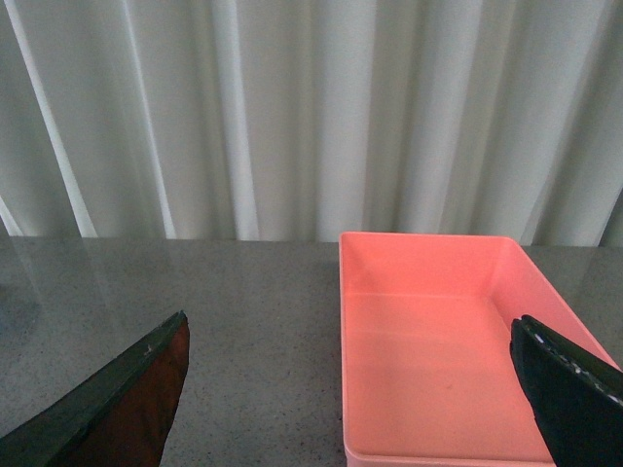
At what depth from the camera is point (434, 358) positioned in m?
0.482

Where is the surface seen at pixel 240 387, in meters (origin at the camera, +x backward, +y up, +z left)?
(-0.447, -0.173, 0.082)

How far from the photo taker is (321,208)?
0.721m

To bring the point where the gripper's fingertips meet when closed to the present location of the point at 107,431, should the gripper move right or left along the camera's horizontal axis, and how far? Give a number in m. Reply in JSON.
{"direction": "left", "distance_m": 0.043}

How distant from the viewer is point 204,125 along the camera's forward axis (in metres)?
0.670

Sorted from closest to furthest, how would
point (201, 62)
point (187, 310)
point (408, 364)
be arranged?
1. point (408, 364)
2. point (187, 310)
3. point (201, 62)

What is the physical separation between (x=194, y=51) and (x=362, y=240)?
1.305 feet

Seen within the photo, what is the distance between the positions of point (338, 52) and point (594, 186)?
1.620ft

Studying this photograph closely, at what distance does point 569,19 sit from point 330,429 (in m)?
0.620

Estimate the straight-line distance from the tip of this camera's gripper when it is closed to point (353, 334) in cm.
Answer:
43.5

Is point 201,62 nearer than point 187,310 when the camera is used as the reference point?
No

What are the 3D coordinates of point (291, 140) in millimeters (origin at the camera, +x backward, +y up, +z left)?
(-665, 168, 35)

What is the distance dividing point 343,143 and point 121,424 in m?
0.611

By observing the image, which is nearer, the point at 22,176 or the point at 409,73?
the point at 409,73

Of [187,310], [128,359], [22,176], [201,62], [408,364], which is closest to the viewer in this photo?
[128,359]

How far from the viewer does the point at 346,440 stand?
282 millimetres

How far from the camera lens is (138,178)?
2.376ft

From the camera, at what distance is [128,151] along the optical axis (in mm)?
697

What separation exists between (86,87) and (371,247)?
525mm

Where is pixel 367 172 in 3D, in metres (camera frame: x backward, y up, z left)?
(-0.662, 0.112, -0.095)

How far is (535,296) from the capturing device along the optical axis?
46.4 centimetres

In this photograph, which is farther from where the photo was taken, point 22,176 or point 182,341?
point 22,176

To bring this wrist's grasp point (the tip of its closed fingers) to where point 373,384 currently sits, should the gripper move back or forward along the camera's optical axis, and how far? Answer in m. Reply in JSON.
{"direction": "forward", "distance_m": 0.347}

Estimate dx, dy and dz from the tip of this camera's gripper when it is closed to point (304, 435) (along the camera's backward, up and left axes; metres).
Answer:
(-0.295, -0.180, 0.016)

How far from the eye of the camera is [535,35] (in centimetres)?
56.0

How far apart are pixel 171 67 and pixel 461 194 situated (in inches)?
20.93

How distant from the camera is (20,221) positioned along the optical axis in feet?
2.430
